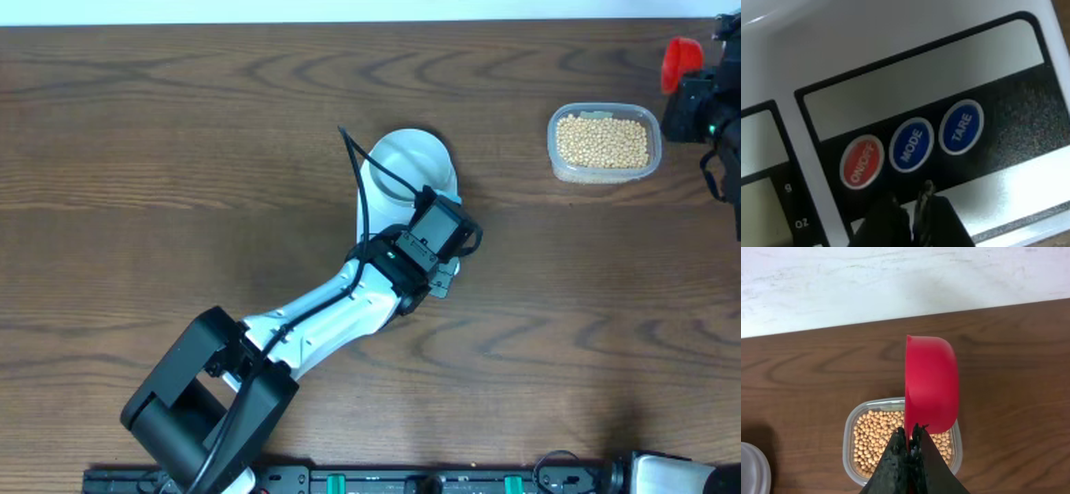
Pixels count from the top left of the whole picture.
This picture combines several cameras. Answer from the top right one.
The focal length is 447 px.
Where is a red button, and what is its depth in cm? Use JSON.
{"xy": [862, 162], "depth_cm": 12.0}
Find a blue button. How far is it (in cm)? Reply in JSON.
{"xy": [913, 144], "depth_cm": 12.0}
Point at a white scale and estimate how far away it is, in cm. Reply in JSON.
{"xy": [1020, 24], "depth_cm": 12.0}
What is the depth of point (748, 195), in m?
0.120
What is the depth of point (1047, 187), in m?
0.122
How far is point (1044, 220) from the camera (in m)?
0.122
